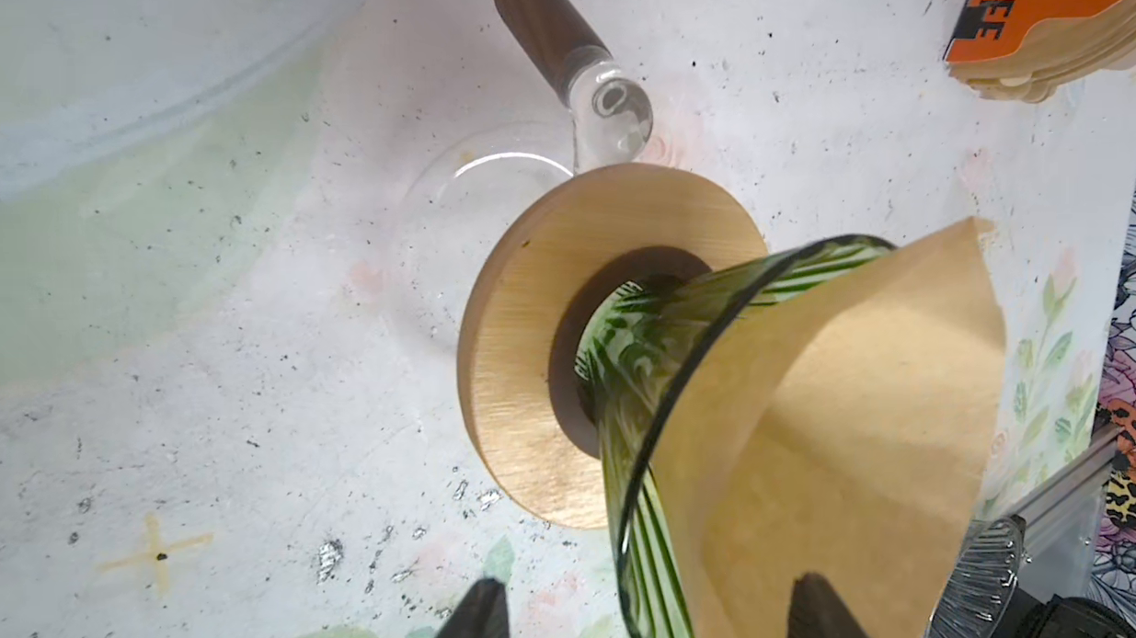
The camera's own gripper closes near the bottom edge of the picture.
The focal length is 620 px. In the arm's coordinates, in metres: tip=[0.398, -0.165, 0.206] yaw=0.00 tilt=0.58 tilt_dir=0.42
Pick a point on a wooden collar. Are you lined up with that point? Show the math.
Wooden collar: pixel (537, 324)
Spot straight below the gripper: (494, 419)
Offset right in the image ≈ 0.012 m
Offset up in the image ≈ 0.022 m
Image right, in the arm's axes = (cos(yaw), sin(yaw)) = (cos(0.00), sin(0.00)) = (1.000, 0.000)
Image up, in the arm's axes = (-sin(yaw), cos(yaw)) = (0.000, 1.000)
Move = offset right × image right + offset up × image up = 0.012 × (1.000, 0.000) + 0.022 × (0.000, 1.000) = (0.012, 0.022) m
Target = tip + move = (0.398, -0.165) + (0.012, 0.022) = (0.410, -0.143) m
Length of the move = √(0.012² + 0.022²) = 0.025 m
Lined up (within 0.02 m)? 0.025 ≥ 0.02, so no
